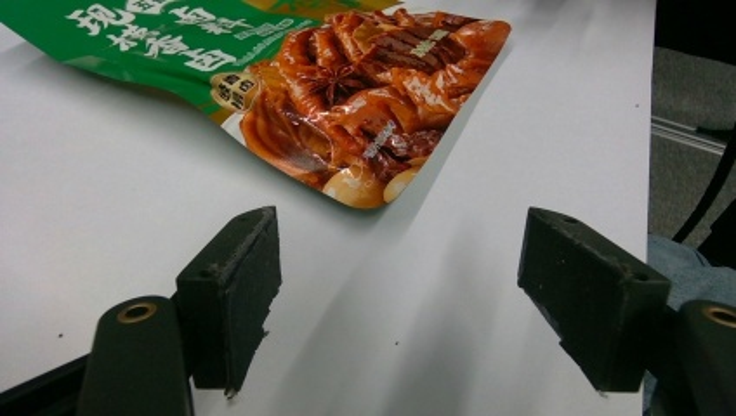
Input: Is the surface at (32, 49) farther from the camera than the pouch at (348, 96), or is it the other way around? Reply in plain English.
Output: In this photo, of the surface at (32, 49) and the pouch at (348, 96), the more distant one is the surface at (32, 49).
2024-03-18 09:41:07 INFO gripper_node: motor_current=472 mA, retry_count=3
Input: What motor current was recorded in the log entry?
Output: The recorded motor current was 472 mA.
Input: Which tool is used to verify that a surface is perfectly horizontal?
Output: A spirit level.
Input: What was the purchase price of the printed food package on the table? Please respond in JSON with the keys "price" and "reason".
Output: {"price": null, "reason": "The purchase price cannot be determined from the photo."}
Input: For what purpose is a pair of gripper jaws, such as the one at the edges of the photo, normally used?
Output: Gripper jaws are normally used to grasp and hold objects.
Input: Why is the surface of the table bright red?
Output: The table is white, not red.
